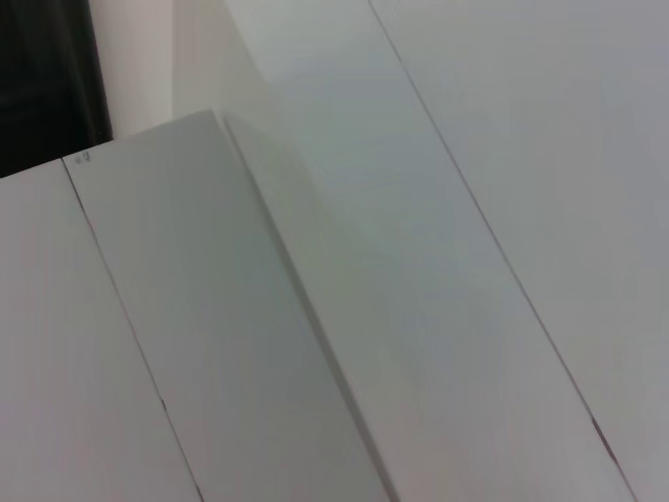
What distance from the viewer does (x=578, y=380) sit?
0.65 m

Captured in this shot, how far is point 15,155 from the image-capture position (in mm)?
4644

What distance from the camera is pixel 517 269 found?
668mm

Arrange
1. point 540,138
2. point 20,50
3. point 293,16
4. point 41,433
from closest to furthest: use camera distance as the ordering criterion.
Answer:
point 540,138, point 293,16, point 41,433, point 20,50

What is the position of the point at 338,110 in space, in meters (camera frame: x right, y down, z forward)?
(-0.005, -0.204, 0.897)

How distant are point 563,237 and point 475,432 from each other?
410 mm

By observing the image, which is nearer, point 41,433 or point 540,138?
point 540,138

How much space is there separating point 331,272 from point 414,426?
1.124 feet

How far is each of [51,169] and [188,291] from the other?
1.440 feet

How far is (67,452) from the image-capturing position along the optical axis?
1.37 metres

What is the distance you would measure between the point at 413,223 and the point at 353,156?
14.7cm

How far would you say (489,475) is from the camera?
35.66 inches

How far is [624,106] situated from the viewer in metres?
0.47

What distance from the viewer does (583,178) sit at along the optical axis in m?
0.54

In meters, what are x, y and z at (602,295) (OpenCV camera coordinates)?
(0.234, 0.037, 0.572)

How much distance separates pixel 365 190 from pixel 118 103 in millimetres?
2508

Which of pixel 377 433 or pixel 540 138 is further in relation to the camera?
pixel 377 433

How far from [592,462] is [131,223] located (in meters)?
1.17

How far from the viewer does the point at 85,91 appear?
3.46 metres

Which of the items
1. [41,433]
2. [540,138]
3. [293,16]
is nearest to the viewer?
[540,138]

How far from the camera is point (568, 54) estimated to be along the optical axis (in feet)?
1.65

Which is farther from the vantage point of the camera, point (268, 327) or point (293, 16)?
point (268, 327)

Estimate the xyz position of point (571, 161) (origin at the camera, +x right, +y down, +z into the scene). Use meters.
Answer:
(0.195, -0.079, 0.543)
